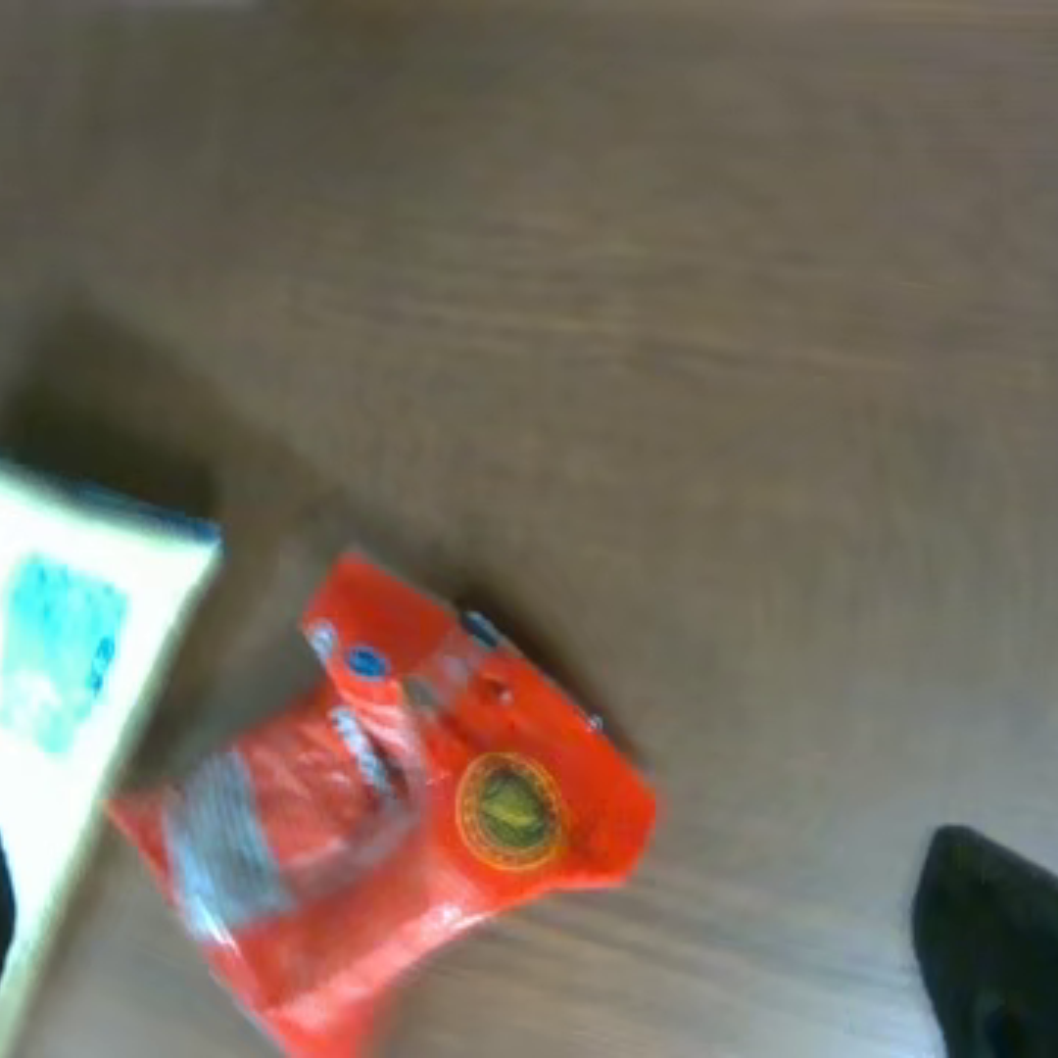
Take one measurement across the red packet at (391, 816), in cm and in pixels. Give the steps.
Physical size ≈ 11.8 cm
Edge pixels: (230, 989), (533, 666)
Apparent size = √((533 − 230)² + (989 − 666)²) = 443 px
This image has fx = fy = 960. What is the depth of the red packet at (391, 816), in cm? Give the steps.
Depth = focal length × physical size / apparent size = 960 × 11.8 / 443 = 25.6 cm
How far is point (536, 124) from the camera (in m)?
0.285
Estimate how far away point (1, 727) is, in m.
0.292
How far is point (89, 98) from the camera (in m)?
0.324
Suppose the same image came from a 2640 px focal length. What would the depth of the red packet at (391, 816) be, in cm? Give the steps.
Depth = focal length × physical size / apparent size = 2640 × 11.8 / 443 = 70.3 cm
